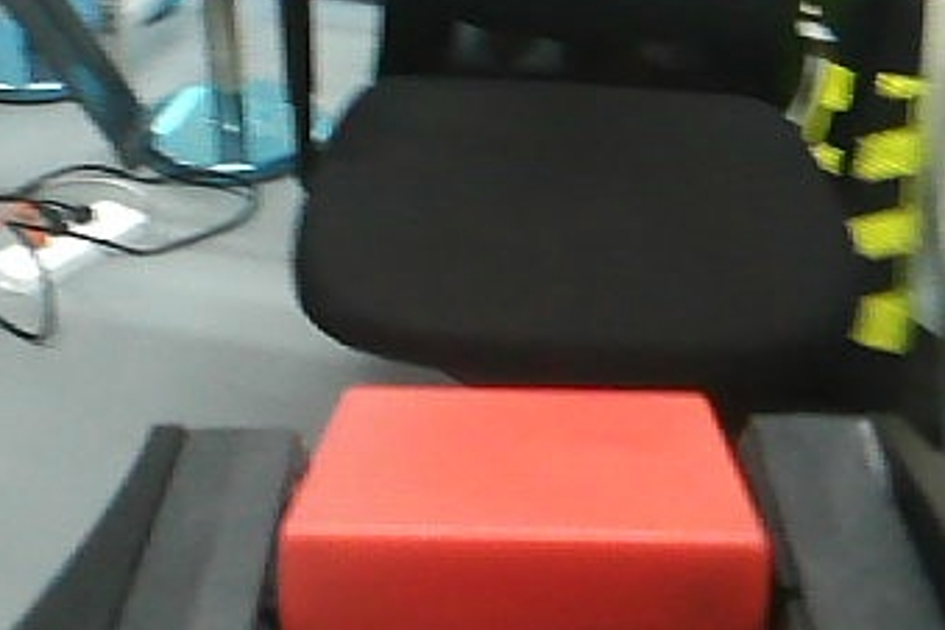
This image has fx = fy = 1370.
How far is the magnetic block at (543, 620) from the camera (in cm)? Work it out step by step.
Real span ≈ 3.1 cm
Endpoints: (282, 620), (767, 620)
Span in pixels = 767 − 282 = 485 px
Distance from the camera = focal length × real span / span in pixels = 1370 × 3.1 / 485 = 8.8 cm
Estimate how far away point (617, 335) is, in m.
1.069
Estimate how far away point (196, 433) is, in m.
0.103
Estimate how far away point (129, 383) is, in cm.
163.6
